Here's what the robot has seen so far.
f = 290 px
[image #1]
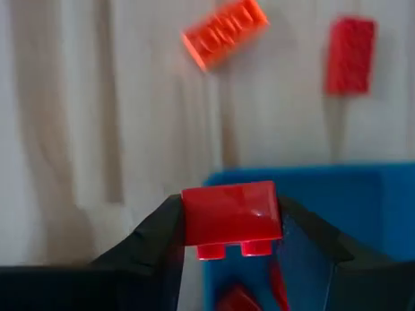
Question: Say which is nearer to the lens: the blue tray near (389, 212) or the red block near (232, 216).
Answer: red block

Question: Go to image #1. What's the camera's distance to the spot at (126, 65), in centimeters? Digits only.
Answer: 25.2

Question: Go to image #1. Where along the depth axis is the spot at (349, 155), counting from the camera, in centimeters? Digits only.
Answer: 27.1

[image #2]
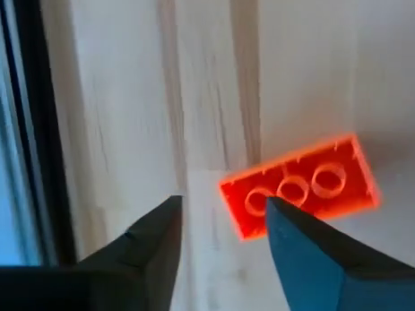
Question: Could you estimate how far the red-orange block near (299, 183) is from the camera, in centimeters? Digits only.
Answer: 12.6

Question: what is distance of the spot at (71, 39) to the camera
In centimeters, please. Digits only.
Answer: 18.1

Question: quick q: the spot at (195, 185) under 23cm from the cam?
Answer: yes

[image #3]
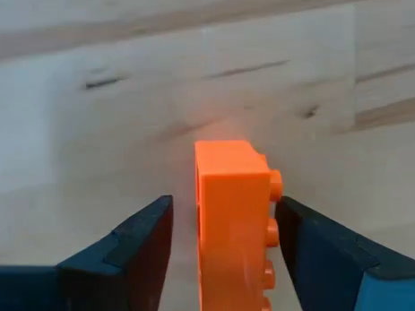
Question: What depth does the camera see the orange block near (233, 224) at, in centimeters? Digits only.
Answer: 8.2

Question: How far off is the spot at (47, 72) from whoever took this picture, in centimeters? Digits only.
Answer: 9.4

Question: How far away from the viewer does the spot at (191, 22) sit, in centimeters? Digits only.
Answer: 9.3

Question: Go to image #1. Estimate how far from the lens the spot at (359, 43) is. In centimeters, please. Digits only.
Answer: 24.4

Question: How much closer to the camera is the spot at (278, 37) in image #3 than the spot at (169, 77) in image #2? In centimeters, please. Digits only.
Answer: 6.7

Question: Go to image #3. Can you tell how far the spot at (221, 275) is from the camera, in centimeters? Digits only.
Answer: 8.6

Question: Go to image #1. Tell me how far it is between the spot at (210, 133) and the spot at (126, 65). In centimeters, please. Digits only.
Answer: 9.4

